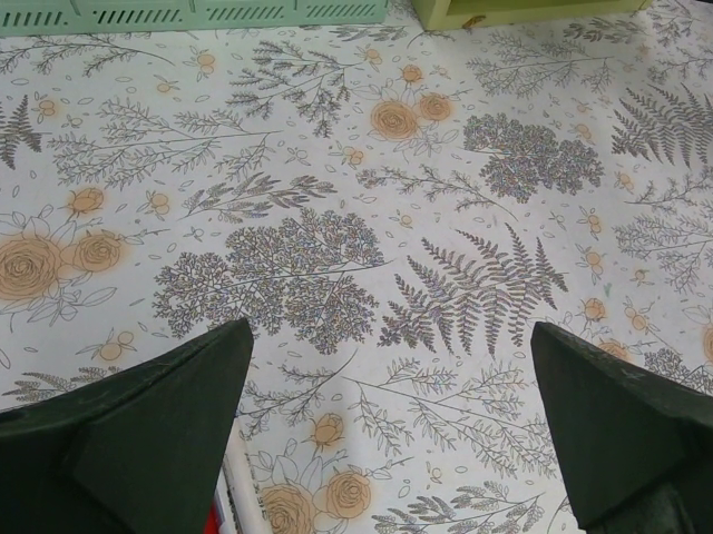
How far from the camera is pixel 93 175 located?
343mm

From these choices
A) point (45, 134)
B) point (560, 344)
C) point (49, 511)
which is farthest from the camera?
point (45, 134)

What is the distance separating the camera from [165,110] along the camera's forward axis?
1.216 feet

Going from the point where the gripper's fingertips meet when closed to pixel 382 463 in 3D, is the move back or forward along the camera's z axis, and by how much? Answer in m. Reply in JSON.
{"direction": "forward", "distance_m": 0.146}

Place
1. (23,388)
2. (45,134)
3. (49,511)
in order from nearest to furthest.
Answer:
(49,511)
(23,388)
(45,134)

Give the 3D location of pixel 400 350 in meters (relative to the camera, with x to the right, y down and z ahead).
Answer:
(0.030, 0.057, 0.324)

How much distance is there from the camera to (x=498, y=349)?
1.093 ft

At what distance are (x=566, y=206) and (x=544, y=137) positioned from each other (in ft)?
0.23

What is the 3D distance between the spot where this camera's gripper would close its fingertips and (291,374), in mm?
175

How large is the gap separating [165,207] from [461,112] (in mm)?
252

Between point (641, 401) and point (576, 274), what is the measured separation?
312 millimetres

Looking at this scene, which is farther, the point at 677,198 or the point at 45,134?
the point at 677,198

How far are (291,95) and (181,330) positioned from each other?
20.5cm

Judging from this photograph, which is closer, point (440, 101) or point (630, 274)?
point (630, 274)

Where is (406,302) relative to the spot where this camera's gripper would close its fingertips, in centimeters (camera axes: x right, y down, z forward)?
(2.5, 0.5, 18.9)

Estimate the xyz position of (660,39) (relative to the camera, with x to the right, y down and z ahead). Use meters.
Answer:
(0.330, -0.248, 0.492)

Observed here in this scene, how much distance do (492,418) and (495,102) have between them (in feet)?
0.90

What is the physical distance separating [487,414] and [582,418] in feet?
0.73

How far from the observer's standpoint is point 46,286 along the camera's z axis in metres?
0.31

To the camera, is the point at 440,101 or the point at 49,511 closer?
the point at 49,511

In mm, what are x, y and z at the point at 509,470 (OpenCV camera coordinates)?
(100, 133, 303)

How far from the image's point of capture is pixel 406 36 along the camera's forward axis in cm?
43.6

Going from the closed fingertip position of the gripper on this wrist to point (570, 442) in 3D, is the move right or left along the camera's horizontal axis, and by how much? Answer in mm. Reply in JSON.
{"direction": "right", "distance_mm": 42}

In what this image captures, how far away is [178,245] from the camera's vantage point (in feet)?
1.09

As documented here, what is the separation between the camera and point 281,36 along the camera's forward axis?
1.359 ft

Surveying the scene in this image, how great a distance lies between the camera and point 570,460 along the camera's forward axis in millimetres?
112

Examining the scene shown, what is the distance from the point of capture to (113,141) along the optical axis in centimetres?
35.5
